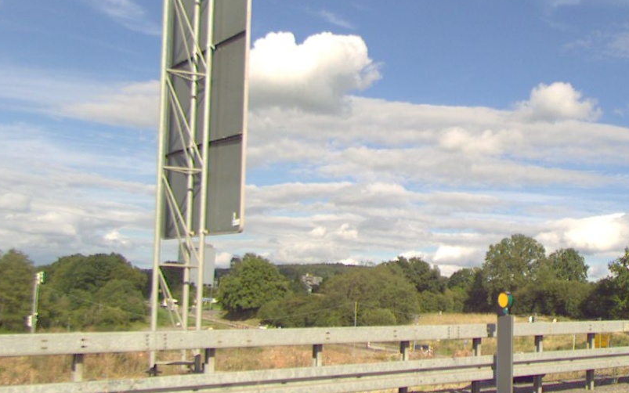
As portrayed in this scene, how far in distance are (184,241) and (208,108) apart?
4.63ft

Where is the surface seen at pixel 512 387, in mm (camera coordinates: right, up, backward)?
(3049, -2830, -11528)

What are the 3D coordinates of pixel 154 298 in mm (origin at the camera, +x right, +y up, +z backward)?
(-1655, -1050, -8474)

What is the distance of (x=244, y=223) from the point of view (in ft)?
26.4

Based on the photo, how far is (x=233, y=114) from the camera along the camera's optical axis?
845cm

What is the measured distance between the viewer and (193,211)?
9.08 m

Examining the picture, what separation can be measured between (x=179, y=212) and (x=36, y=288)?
78.6m

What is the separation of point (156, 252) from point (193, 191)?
903 millimetres

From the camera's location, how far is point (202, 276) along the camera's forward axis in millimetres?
8570

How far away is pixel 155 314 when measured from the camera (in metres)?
8.45

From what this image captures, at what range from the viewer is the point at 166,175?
8642mm

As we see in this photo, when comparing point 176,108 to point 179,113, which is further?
point 179,113

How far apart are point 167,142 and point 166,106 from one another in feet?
3.53

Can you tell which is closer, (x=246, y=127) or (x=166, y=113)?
(x=246, y=127)

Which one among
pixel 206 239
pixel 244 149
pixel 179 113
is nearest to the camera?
pixel 244 149

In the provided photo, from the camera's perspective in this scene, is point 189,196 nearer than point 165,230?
Yes

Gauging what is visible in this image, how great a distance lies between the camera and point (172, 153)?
974 cm

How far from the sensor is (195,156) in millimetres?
9076

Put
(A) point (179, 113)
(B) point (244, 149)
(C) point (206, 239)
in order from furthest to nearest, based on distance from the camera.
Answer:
(A) point (179, 113) > (C) point (206, 239) > (B) point (244, 149)

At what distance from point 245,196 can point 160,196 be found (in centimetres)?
106

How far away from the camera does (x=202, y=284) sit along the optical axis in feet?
28.1

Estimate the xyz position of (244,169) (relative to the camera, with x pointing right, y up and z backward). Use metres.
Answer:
(-0.68, 0.25, -8.14)

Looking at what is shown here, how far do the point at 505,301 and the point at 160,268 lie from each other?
14.1 ft
